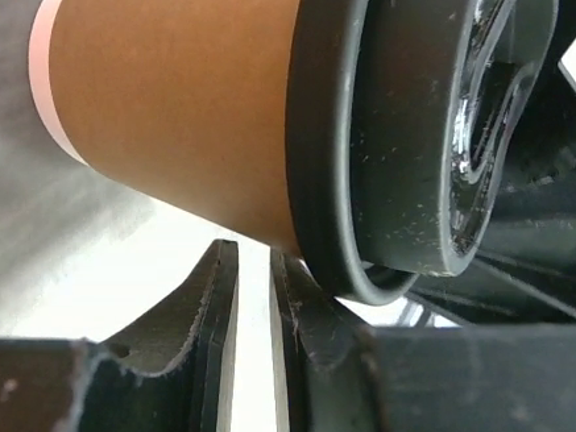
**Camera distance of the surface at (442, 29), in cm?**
Roughly 7.2 cm

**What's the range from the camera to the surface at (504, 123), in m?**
Roughly 0.120 m

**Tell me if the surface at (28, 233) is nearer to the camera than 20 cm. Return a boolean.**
True

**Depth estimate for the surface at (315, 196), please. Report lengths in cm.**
Roughly 8.1 cm

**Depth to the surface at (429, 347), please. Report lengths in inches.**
Roughly 1.4 in

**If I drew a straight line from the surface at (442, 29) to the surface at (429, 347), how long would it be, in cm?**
Roughly 5.2 cm

